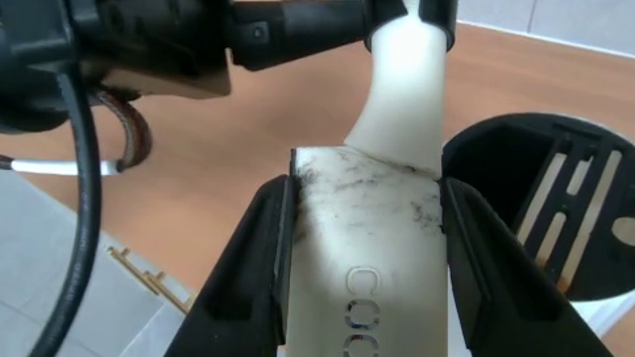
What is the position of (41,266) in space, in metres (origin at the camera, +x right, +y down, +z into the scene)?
(-0.615, 0.198, 0.962)

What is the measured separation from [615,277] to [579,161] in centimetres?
7.7

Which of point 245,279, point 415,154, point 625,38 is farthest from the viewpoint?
point 625,38

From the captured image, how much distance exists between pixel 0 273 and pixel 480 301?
1077mm

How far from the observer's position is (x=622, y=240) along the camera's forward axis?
0.778ft

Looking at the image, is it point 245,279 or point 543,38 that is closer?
point 245,279

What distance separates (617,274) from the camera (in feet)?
0.745

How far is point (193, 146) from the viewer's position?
0.692m

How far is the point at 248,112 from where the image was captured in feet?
2.399

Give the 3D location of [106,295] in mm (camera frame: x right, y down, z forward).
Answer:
(-555, 309, 1124)

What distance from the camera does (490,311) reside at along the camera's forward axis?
0.089 m

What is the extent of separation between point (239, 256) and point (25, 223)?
39.38 inches

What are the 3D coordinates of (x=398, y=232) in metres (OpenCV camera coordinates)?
(0.024, 0.016, 0.126)

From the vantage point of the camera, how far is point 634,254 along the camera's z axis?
231 mm

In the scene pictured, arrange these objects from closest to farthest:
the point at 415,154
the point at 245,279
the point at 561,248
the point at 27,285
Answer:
1. the point at 245,279
2. the point at 415,154
3. the point at 561,248
4. the point at 27,285

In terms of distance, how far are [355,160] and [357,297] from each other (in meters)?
0.042

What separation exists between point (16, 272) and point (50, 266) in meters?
0.068

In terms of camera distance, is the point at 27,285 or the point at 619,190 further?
the point at 27,285

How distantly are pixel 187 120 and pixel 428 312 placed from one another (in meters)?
0.691

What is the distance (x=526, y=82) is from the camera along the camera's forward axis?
2.069ft

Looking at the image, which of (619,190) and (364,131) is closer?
(364,131)

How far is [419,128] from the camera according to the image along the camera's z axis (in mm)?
135

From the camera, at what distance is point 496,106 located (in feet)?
2.020
